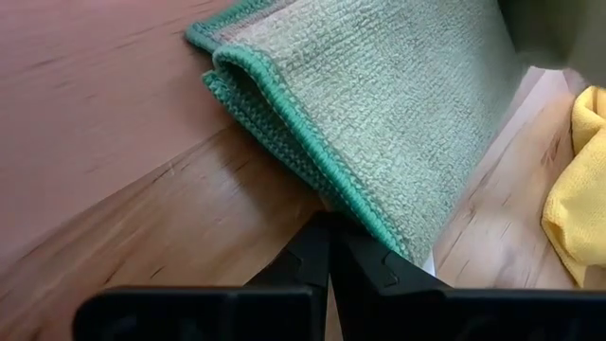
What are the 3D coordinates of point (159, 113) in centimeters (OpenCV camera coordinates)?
(-4.1, -1.7, 8.6)

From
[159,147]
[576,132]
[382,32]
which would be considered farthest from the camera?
[576,132]

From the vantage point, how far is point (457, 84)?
0.443 ft

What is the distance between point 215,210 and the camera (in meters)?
0.092

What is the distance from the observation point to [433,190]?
11.6 cm

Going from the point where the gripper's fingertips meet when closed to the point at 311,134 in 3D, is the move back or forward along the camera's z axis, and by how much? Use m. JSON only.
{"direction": "back", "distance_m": 0.023}

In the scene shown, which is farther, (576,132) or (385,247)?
(576,132)

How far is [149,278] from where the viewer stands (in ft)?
0.264

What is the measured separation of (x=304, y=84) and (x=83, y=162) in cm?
6.0

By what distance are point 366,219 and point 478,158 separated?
0.280ft

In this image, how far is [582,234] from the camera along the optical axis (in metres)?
0.210

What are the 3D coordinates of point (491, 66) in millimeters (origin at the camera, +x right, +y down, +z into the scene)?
(96, -55, 156)

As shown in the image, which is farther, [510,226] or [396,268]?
[510,226]

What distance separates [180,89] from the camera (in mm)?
90

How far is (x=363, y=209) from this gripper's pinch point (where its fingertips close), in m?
0.022

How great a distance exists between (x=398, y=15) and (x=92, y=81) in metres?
0.101

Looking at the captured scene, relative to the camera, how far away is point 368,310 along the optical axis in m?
0.062

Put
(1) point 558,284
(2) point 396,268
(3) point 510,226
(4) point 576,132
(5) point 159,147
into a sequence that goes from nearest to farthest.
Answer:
(2) point 396,268
(5) point 159,147
(3) point 510,226
(1) point 558,284
(4) point 576,132

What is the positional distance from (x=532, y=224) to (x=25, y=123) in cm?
25.9

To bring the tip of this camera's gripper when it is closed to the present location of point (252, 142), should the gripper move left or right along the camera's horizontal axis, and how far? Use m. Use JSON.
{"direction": "left", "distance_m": 0.027}

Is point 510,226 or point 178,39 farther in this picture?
point 510,226

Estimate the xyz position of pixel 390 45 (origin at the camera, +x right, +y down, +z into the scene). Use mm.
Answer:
(31, -46, 110)

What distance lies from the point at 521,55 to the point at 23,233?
0.230 m

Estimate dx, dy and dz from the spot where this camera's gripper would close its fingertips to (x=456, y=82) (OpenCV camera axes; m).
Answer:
(0.057, -0.059, 0.025)

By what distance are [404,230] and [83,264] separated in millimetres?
90

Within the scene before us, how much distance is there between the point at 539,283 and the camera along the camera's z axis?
20.0cm

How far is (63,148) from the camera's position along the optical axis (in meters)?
0.074
